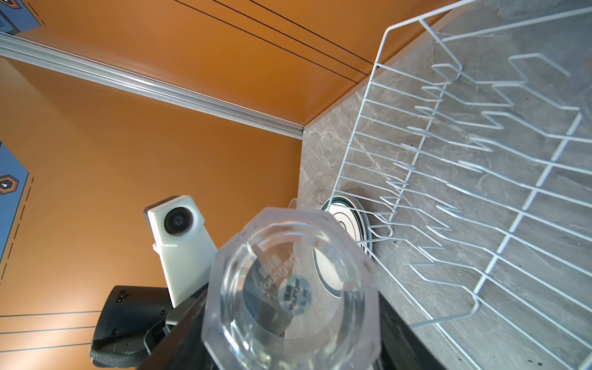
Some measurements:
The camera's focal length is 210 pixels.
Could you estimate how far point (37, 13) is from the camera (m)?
0.453 meters

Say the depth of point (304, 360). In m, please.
0.078 meters

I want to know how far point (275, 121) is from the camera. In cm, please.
82.9 centimeters

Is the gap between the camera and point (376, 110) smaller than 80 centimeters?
Yes

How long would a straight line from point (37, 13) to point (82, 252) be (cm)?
54.8 centimeters

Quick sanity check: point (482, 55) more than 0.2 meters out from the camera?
Yes

